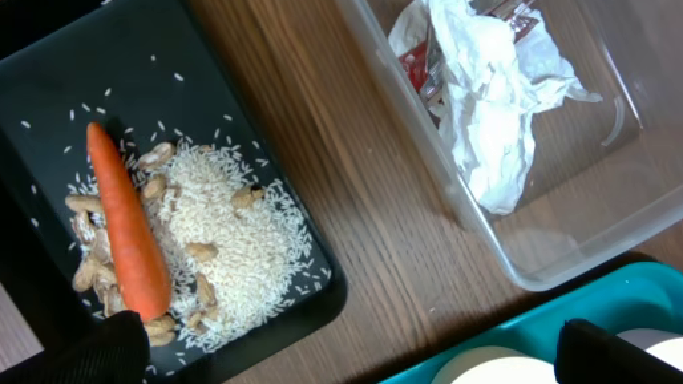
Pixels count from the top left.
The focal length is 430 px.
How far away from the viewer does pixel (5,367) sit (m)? 0.311 meters
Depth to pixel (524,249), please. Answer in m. 0.323 meters
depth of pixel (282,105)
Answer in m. 0.306 meters
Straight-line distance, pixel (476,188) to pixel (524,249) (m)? 0.076 meters
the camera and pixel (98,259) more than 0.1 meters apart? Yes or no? yes
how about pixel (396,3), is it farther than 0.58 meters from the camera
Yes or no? no
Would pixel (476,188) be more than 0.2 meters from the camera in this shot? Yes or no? yes
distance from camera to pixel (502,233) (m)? 0.322 meters
